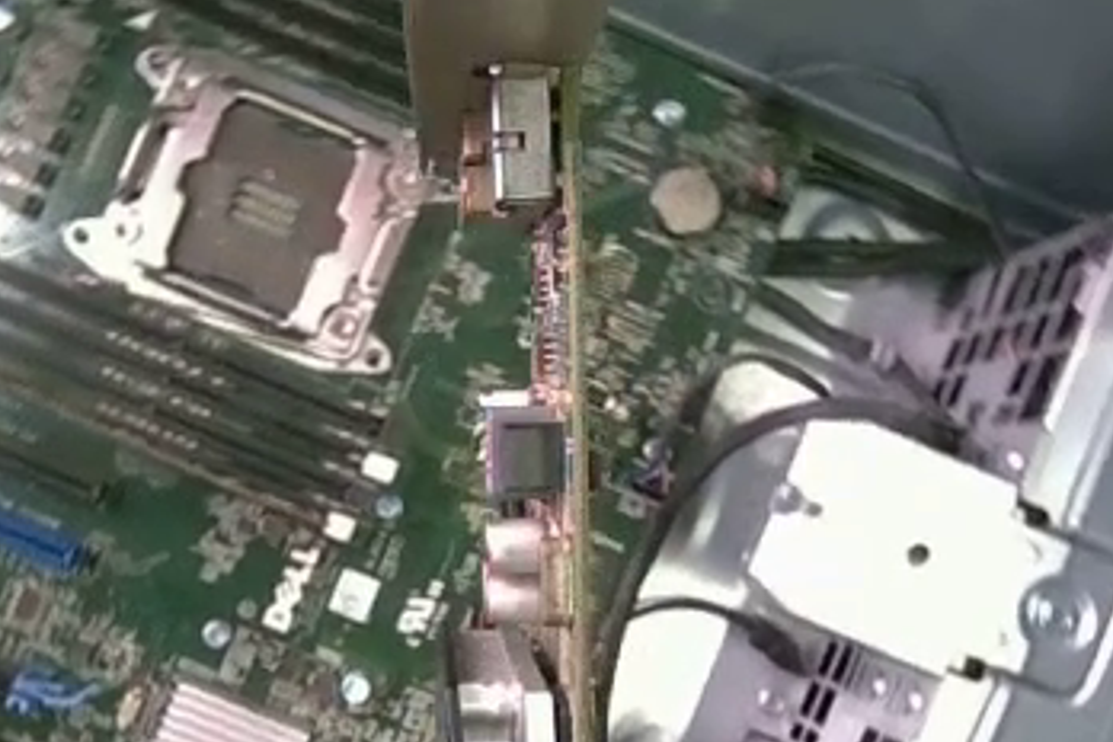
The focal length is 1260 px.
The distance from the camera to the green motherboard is 37.2 centimetres.
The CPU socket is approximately 8.4 centimetres in width.
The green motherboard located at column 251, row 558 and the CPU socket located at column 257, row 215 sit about 10.1 centimetres from each other.
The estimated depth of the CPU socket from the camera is 37.0 centimetres.
